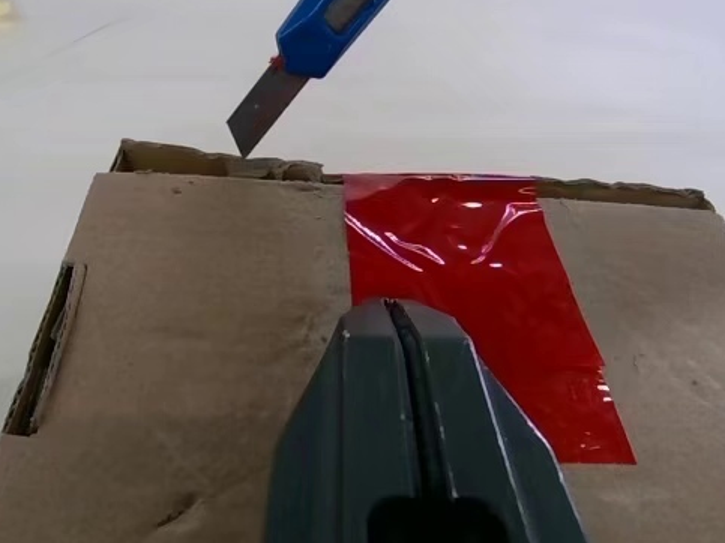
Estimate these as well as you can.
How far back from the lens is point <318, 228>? 124 mm.
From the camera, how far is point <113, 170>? 131 mm.
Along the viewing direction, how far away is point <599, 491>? 93 mm.
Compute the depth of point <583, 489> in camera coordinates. 93 mm.
